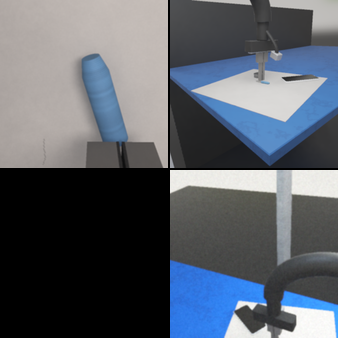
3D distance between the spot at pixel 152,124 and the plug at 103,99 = 0.03 m
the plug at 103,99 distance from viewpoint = 0.11 m
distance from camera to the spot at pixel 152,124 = 0.13 m
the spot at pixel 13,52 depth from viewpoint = 0.11 m
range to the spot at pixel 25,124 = 0.13 m
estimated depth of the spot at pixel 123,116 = 0.13 m
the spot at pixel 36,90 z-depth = 0.12 m
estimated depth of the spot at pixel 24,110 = 0.12 m
